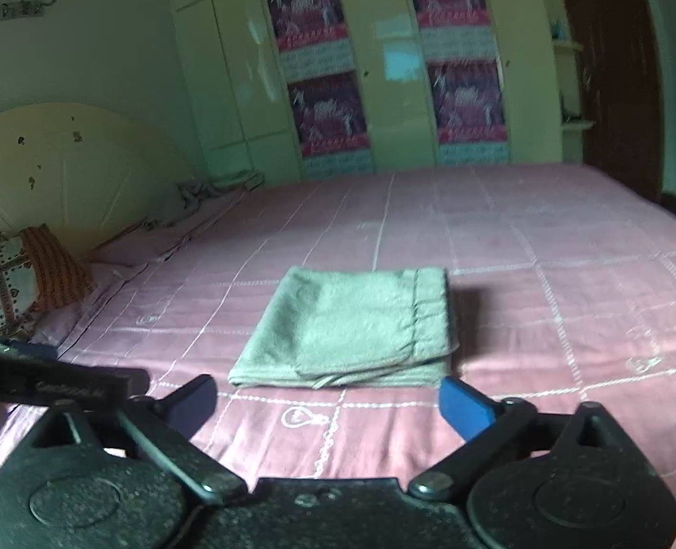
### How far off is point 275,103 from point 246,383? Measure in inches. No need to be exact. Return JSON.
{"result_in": 73}

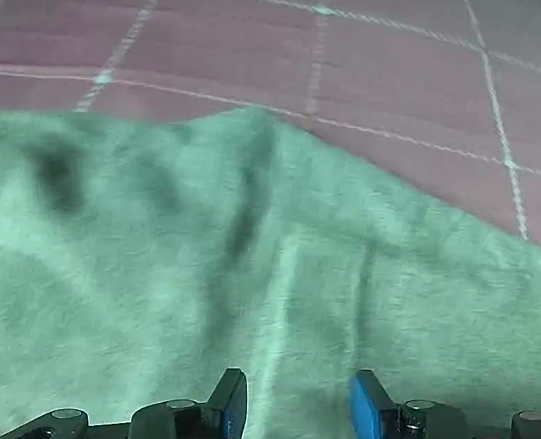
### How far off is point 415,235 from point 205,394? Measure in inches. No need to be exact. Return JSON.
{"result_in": 5}

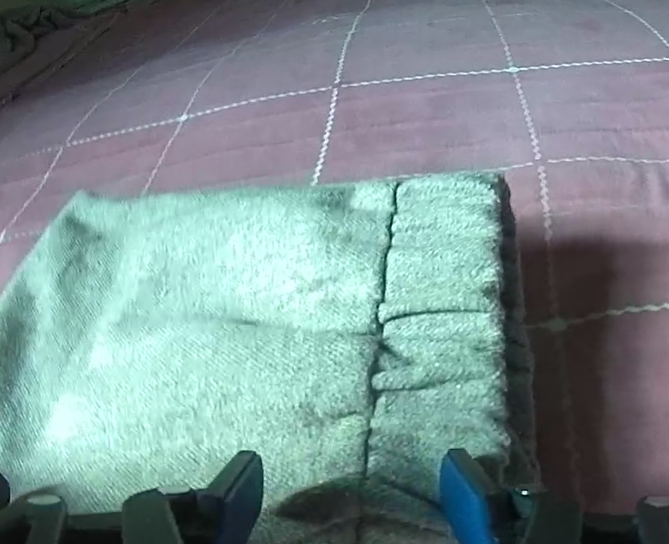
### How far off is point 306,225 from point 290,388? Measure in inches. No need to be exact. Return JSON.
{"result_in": 3}

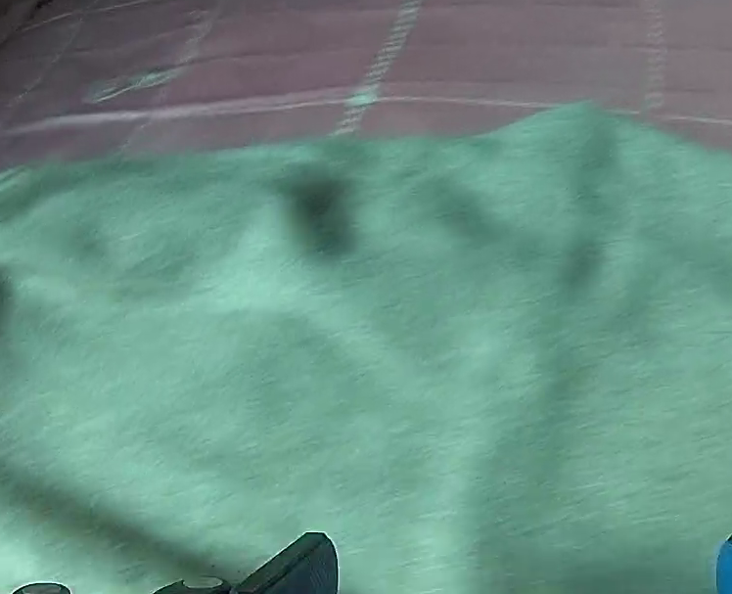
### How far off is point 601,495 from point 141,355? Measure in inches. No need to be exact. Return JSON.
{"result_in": 7}

